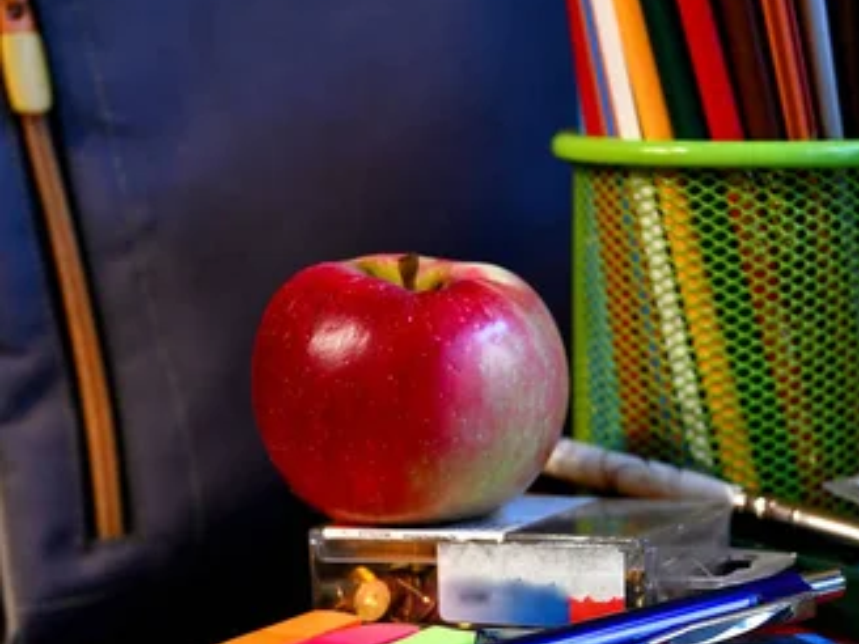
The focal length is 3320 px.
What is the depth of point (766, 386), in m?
0.760
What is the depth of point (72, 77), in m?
0.782
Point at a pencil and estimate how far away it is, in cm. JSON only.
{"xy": [635, 134], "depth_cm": 75.4}
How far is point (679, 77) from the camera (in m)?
0.743
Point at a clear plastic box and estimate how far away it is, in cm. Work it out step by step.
Location: (535, 564)
Edges: (315, 579), (792, 558)
Apparent span = √((792 - 315)² + (579 - 558)²) = 477 px
Real span ≈ 10.1 cm
Distance = focal length × real span / apparent span = 3320 × 10.1 / 477 = 70.3 cm
